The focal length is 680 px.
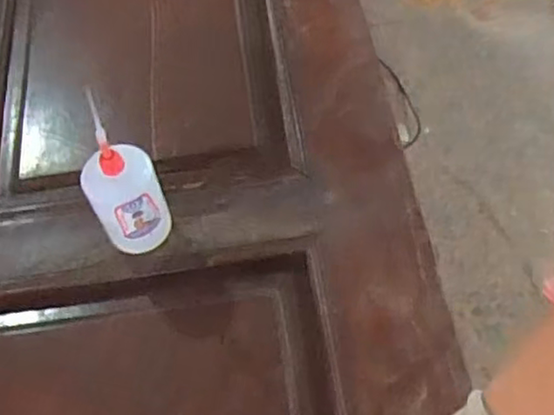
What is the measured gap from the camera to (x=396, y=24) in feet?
5.713

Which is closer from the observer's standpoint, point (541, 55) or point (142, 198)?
point (142, 198)

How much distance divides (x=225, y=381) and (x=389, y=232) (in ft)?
0.592

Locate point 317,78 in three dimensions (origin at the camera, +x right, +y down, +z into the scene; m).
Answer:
(0.039, -0.124, 0.658)

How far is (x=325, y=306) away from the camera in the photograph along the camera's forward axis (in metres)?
0.538

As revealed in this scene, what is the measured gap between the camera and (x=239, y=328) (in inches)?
21.13

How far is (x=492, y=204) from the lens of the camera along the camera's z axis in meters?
1.428

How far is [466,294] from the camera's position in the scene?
4.423 feet

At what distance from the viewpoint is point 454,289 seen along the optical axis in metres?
1.351

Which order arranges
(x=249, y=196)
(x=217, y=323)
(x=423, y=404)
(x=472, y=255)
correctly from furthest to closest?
(x=472, y=255) → (x=249, y=196) → (x=217, y=323) → (x=423, y=404)

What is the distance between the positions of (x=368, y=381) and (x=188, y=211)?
207 millimetres

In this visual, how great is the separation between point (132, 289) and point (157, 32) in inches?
12.68

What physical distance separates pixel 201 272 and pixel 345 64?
255 millimetres

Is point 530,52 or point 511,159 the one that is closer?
point 511,159

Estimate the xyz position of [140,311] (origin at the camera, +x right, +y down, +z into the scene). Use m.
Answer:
(-0.112, 0.085, 0.554)

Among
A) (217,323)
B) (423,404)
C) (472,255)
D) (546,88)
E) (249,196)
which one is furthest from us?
(546,88)

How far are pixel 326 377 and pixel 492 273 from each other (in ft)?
3.092

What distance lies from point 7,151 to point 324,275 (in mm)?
339

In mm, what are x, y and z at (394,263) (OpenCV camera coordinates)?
(95, 45, 552)

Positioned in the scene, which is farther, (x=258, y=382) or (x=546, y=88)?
(x=546, y=88)

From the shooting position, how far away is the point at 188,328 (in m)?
0.539

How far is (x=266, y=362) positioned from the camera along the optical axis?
20.47 inches

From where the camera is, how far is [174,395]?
0.511 m
